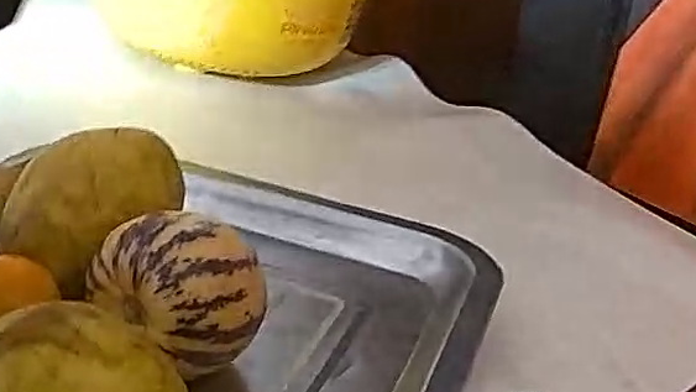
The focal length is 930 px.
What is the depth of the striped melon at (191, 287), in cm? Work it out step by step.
Actual size ≈ 5.0 cm
Opposite edges: (117, 227), (253, 337)
Size in pixels = sqrt((253 - 117)^2 + (337 - 227)^2) = 175 px
Distance from the camera = focal length * actual size / size in pixels = 930 * 5.0 / 175 = 26.6 cm
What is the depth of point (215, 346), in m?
0.26
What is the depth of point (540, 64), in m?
0.80
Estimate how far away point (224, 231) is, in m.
0.27
